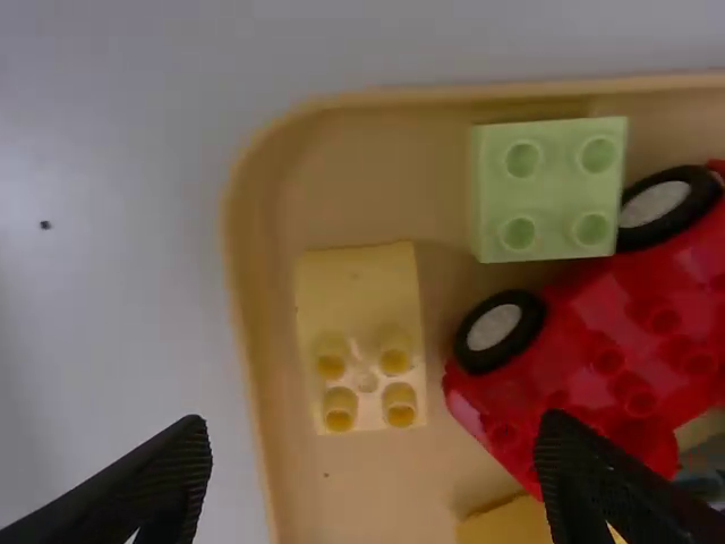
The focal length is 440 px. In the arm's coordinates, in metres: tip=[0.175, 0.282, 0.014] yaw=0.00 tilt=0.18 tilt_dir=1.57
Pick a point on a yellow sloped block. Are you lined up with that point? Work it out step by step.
Yellow sloped block: at (363, 338)
Going straight down, the gripper lands at: (374, 390)
Gap right in the picture ≈ -0.003 m
Gap up in the picture ≈ 0.014 m
Picture right, in the arm's axes = (cos(yaw), sin(yaw)) = (cos(0.00), sin(0.00)) = (1.000, 0.000)
Picture up, in the arm's axes = (-sin(yaw), cos(yaw)) = (0.000, 1.000)
Move = gap right × picture right + gap up × picture up = -0.003 × (1.000, 0.000) + 0.014 × (0.000, 1.000) = (-0.003, 0.014) m
New position = tip + move = (0.175, 0.282) + (-0.003, 0.014) = (0.172, 0.296) m
Distance to move = √((-0.003)² + 0.014²) = 0.014 m
Lined up (within 0.02 m)? 0.014 < 0.02, so yes
